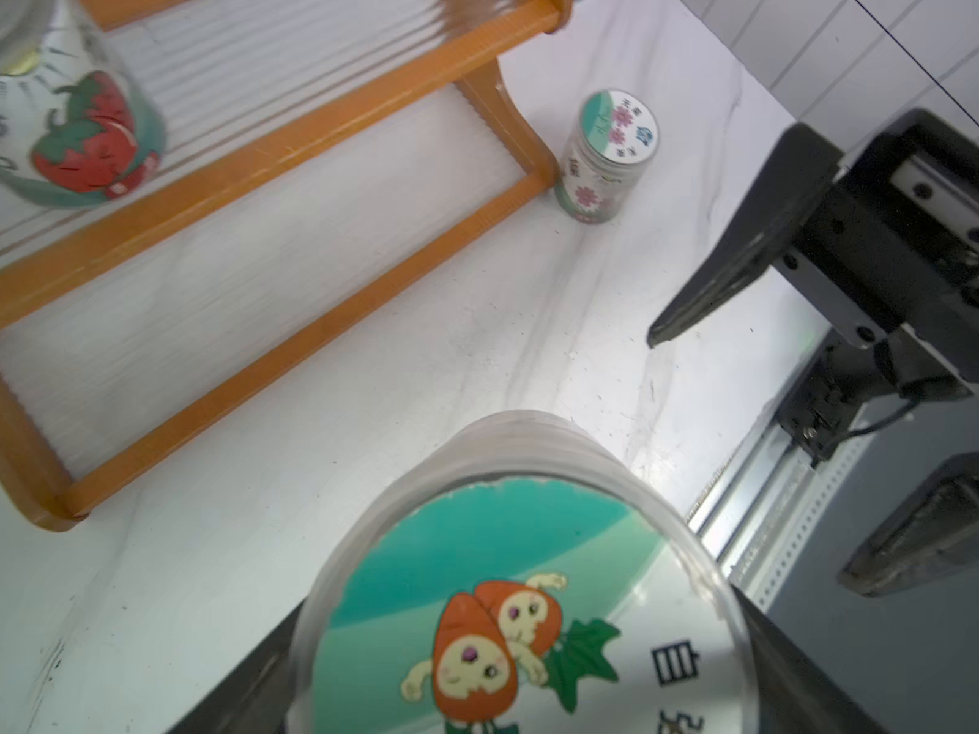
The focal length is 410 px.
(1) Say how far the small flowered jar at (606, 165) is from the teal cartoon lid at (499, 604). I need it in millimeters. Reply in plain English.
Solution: I'd say 372 mm.
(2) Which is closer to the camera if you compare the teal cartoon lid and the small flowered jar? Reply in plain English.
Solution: Going with the teal cartoon lid.
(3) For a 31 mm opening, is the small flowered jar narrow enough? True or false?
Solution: false
